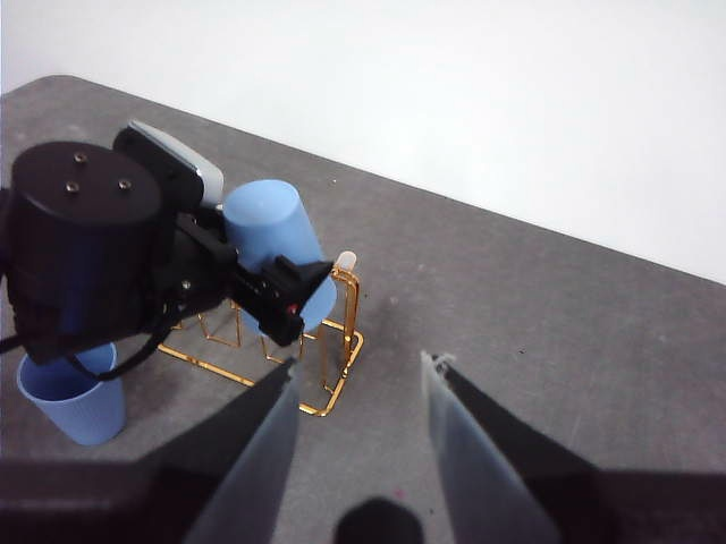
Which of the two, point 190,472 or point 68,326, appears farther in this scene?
point 68,326

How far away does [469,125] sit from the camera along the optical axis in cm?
81.4

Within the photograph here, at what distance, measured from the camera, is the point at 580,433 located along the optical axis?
607 mm

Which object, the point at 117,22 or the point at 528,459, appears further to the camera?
the point at 117,22

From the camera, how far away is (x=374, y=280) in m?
0.74

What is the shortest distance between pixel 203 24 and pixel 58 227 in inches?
29.54

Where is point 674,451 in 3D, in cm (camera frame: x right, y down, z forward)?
(35.7, 21.5, 60.7)

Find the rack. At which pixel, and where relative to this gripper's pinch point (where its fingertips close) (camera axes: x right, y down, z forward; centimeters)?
(346, 329), offset (-2.7, 3.7, 41.4)

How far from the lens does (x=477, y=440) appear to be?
0.09m

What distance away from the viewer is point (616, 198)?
0.81 metres

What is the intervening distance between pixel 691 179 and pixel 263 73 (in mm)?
693

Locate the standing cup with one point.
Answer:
(74,397)

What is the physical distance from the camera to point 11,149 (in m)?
0.82

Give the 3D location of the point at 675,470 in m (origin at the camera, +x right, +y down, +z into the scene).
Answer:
(0.348, 0.231, 0.589)

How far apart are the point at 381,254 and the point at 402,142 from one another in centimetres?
22.0

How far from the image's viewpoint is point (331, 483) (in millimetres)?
531

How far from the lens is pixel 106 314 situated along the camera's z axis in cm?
26.6

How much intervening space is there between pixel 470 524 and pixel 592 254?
82.5 centimetres

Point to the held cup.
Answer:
(273, 243)

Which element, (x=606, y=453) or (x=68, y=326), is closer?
(x=68, y=326)
